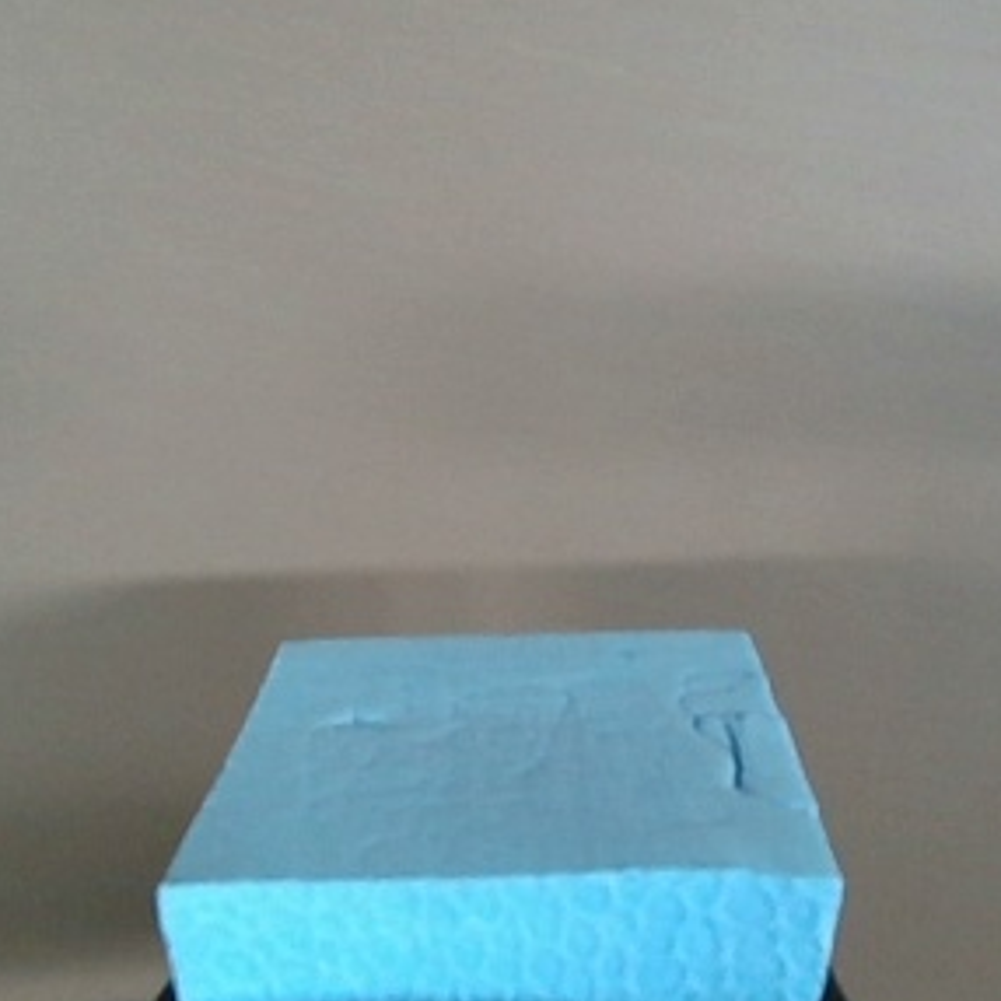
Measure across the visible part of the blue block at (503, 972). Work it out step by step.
Real span ≈ 5.8 cm
Edges: (173, 972), (827, 972)
Span in the image = 827 - 173 = 654 px
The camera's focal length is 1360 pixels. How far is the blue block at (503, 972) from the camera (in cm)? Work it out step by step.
Depth = focal length * real span / span in the image = 1360 * 5.8 / 654 = 12.1 cm
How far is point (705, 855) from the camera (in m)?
0.12
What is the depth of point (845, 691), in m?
0.24
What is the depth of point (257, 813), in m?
0.13
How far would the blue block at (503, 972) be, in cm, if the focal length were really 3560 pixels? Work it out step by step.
Depth = focal length * real span / span in the image = 3560 * 5.8 / 654 = 31.6 cm
